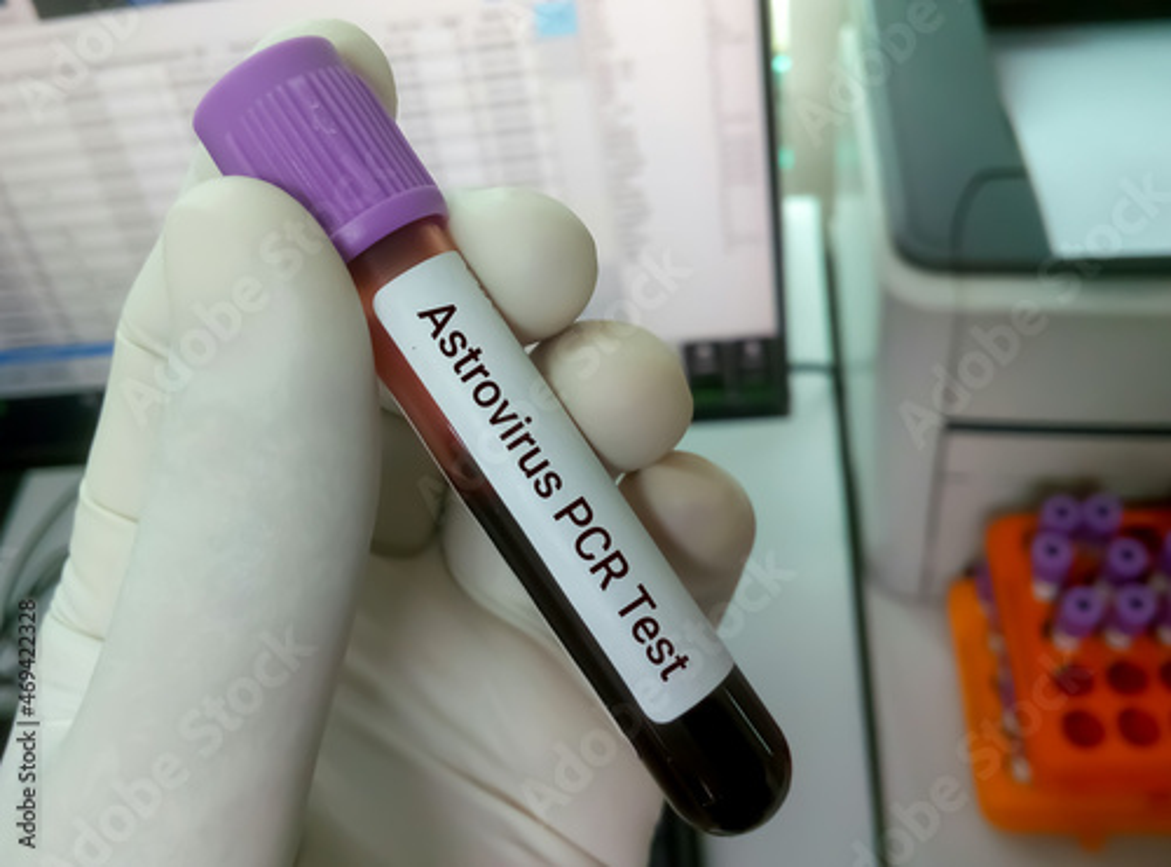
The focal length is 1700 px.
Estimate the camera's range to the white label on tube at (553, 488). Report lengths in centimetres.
around 15.1 centimetres
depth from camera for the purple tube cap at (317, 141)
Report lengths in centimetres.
around 14.7 centimetres
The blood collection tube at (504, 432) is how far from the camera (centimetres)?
around 15.0 centimetres
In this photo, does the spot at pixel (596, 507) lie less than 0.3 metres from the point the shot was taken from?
yes
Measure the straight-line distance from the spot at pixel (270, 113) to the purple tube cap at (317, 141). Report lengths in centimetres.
around 0.5 centimetres
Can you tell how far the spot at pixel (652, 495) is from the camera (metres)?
around 0.168 metres
